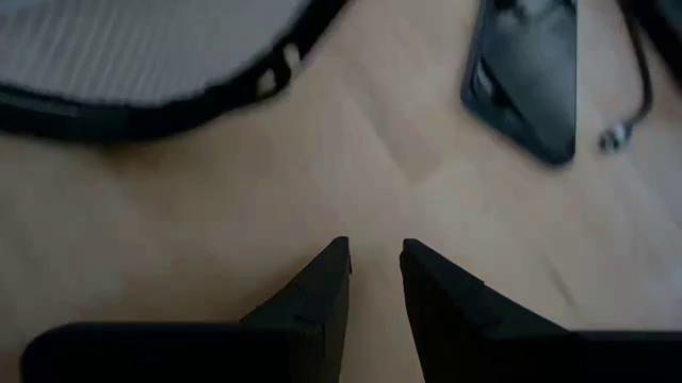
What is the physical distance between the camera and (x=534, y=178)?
181 mm

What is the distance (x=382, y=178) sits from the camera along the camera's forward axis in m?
0.137

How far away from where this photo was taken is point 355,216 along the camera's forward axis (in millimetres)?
127

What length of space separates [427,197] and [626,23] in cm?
32.5

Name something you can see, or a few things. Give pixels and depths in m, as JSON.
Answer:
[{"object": "black phone", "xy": [529, 73], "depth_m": 0.199}]

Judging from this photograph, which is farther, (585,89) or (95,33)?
(585,89)

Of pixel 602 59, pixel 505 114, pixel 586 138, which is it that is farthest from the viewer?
pixel 602 59

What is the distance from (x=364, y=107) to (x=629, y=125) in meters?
0.226

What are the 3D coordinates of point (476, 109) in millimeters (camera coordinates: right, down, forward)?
(67, -43, 174)

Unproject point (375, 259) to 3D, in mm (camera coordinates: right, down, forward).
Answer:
(11, 24, 125)

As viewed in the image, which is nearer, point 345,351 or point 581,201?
point 345,351

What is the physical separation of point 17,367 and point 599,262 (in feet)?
0.767

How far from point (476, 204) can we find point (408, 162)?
1.52 inches

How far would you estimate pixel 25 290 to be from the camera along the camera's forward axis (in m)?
0.081

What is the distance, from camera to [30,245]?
8.4cm

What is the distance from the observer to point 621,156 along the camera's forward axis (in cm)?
22.9

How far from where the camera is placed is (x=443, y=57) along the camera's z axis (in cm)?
18.0

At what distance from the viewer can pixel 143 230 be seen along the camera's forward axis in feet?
0.311
